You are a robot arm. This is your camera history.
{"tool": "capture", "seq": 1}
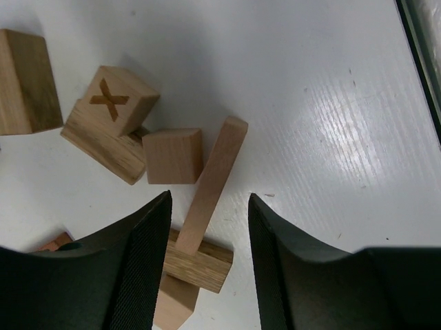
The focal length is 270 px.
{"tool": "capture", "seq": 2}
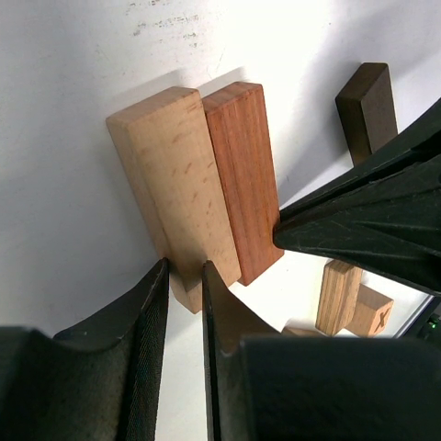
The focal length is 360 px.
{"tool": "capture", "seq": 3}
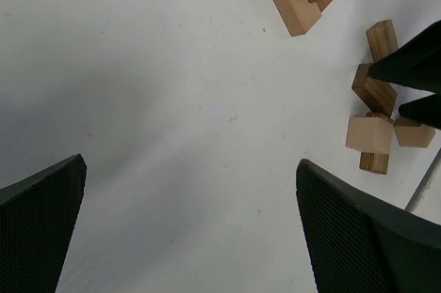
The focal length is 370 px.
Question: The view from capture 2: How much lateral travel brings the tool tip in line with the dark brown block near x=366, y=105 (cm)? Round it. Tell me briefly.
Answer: Around 9 cm to the right.

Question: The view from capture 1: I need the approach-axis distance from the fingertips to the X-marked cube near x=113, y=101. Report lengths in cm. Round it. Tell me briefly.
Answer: Approximately 4 cm.

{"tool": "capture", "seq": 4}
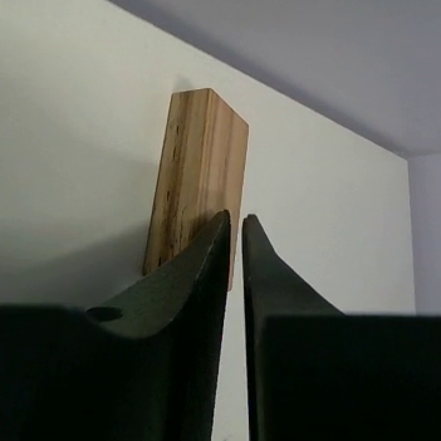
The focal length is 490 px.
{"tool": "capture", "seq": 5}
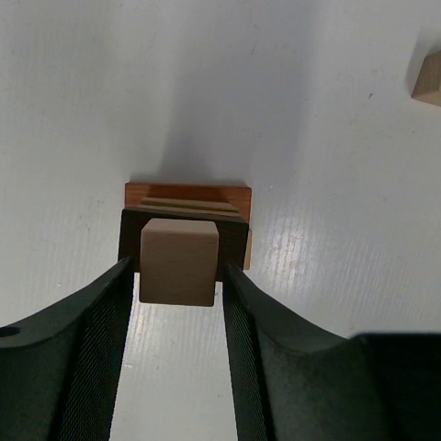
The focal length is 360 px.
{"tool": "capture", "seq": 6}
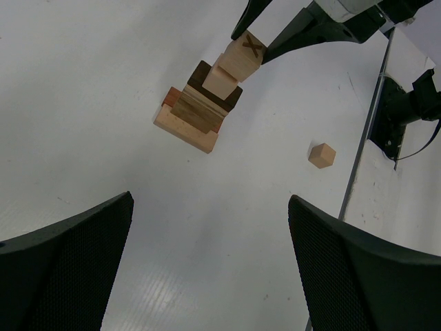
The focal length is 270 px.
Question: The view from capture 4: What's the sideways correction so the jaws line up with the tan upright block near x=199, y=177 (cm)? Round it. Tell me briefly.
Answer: 1 cm to the left or so.

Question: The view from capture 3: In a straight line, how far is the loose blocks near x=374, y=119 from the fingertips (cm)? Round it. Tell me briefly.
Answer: I'd put it at 25 cm.

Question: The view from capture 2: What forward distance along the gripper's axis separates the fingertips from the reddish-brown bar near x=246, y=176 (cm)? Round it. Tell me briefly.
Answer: 3 cm.

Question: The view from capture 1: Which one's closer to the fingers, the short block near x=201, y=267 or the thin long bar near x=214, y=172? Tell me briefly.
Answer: The nearer one: the thin long bar.

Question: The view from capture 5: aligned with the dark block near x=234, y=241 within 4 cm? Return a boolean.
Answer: true

